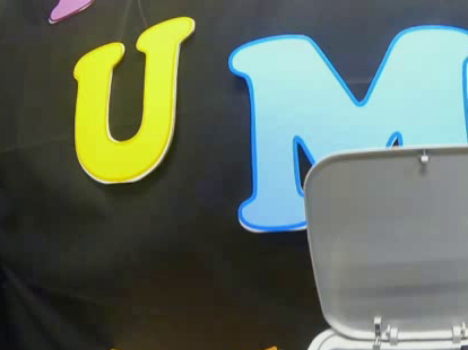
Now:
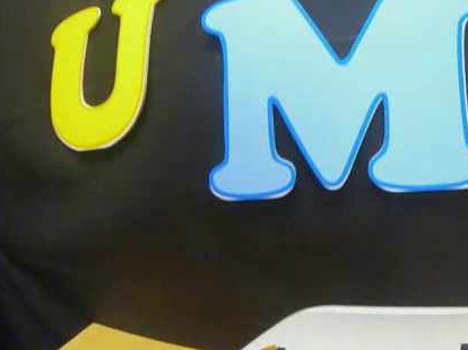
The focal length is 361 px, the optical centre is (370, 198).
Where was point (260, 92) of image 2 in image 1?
[286, 132]
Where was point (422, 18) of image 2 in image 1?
[430, 62]
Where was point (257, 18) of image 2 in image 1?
[280, 62]
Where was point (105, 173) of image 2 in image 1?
[131, 206]
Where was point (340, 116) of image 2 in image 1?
hidden
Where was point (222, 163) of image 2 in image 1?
[250, 198]
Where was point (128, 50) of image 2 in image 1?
[154, 88]
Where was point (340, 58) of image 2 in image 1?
[358, 100]
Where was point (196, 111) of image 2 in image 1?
[222, 148]
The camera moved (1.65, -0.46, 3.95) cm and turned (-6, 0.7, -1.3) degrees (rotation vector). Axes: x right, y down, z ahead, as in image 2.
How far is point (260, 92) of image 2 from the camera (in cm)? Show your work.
Match in image 1: (286, 132)
Lens distortion: too large to triangulate
Estimated depth ≈ 39.1 cm
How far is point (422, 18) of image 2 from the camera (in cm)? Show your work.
Match in image 1: (430, 62)
Lens distortion: too large to triangulate
Estimated depth ≈ 35.9 cm
